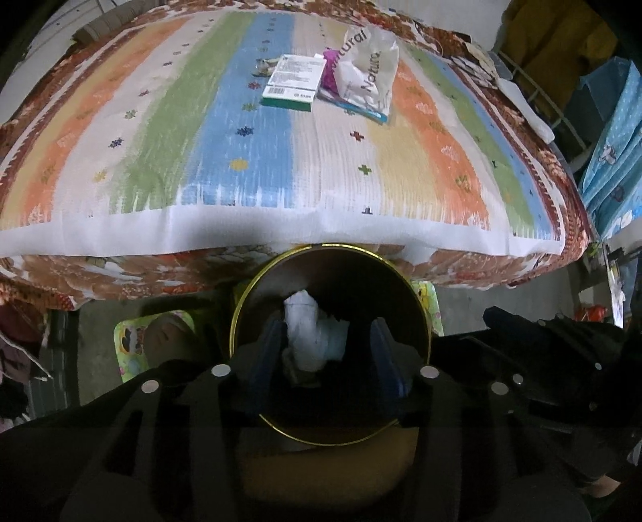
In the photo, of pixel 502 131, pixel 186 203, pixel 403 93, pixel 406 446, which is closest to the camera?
pixel 186 203

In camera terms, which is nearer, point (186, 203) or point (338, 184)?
point (186, 203)

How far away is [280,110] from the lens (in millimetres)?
285

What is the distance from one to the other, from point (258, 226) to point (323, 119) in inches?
7.01

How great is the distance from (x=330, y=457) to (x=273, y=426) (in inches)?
3.62

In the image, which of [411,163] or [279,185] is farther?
[411,163]

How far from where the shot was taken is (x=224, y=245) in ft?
0.81

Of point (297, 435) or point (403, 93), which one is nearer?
point (297, 435)

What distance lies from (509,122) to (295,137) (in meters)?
0.84

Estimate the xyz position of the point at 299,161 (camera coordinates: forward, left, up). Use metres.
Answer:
(0.257, 0.028, 0.116)

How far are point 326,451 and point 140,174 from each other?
0.40 m

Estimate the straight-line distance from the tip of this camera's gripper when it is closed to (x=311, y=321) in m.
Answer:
0.31

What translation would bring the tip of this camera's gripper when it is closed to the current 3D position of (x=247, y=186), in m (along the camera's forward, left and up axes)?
(0.103, 0.078, 0.115)

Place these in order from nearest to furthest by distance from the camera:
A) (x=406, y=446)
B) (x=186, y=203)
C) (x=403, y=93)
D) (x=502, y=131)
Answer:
(x=186, y=203) < (x=406, y=446) < (x=403, y=93) < (x=502, y=131)

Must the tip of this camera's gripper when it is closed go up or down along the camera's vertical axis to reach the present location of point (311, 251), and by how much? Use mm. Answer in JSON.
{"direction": "up", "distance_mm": 51}

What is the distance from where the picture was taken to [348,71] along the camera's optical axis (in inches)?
10.60

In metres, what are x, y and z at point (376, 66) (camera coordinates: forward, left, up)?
(0.249, -0.071, 0.272)

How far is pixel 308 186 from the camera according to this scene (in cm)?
25.2

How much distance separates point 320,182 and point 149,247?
19.9cm

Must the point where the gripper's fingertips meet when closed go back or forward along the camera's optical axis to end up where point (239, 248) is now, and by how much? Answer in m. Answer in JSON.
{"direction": "forward", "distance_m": 0.131}

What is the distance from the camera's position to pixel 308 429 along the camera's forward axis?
243 mm

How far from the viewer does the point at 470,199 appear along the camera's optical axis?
0.33 meters

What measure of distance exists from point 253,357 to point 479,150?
0.55m

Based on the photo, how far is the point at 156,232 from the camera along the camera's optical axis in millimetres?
211

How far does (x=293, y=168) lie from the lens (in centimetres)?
25.2

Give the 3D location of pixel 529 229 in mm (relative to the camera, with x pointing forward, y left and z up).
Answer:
(378, -428, 75)

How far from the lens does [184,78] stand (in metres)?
0.27
